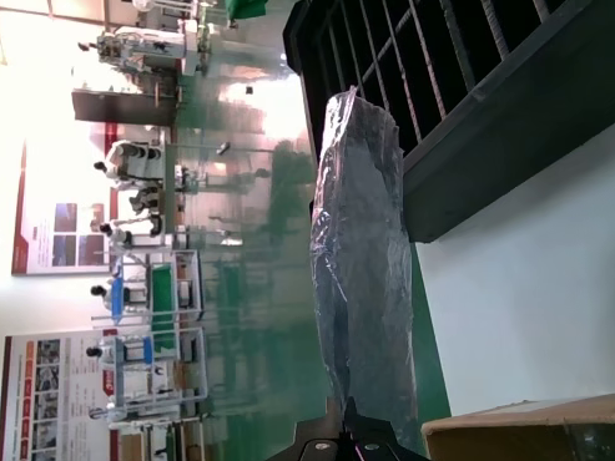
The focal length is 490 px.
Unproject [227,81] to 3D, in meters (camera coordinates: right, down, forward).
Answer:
(-0.815, -1.530, 5.057)

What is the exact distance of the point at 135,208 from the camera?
4604 mm

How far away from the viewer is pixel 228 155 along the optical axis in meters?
5.09

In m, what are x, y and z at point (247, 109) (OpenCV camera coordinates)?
(-0.540, -1.104, 4.473)

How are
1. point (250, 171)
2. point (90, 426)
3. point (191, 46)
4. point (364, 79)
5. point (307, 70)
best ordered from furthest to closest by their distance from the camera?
point (90, 426), point (191, 46), point (250, 171), point (307, 70), point (364, 79)

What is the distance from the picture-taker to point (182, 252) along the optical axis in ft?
21.02

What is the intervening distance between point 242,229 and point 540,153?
430.9 cm

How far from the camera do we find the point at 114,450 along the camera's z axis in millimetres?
6203

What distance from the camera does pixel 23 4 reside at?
6.23 meters

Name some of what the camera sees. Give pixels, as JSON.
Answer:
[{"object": "packaging", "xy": [363, 262]}]

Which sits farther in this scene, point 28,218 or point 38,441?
point 28,218

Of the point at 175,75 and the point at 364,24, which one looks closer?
the point at 364,24

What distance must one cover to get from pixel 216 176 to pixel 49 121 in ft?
10.04

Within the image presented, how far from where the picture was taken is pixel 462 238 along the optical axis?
577 millimetres

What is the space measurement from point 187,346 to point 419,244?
5.87m

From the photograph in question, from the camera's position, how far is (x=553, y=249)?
45.5 cm

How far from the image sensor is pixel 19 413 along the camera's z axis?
601.2 cm

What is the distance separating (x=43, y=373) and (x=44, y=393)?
24.4cm
